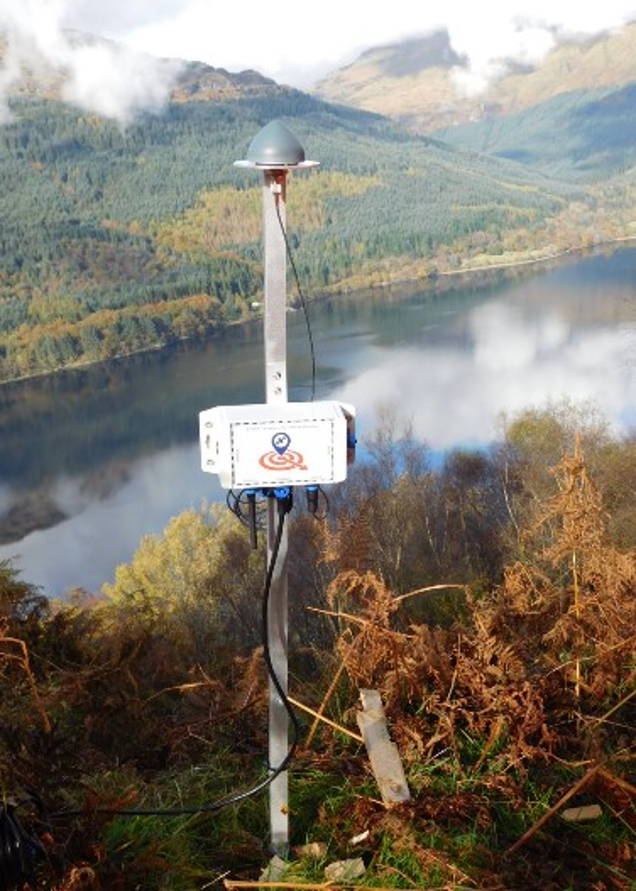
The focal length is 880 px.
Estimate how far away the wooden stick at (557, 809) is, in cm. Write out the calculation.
Opposite edges: (509, 856), (600, 766)
Physical size ~ 27.7 cm
Apparent size = sqrt((600 - 509)**2 + (856 - 766)**2) = 128 px
Distance from the camera = focal length * physical size / apparent size = 880 * 27.7 / 128 = 190.4 cm
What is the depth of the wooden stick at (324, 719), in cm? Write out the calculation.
Opposite edges: (289, 701), (362, 743)
Physical size ~ 21.3 cm
Apparent size = sqrt((362 - 289)**2 + (743 - 701)**2) = 84 px
Distance from the camera = focal length * physical size / apparent size = 880 * 21.3 / 84 = 223.1 cm
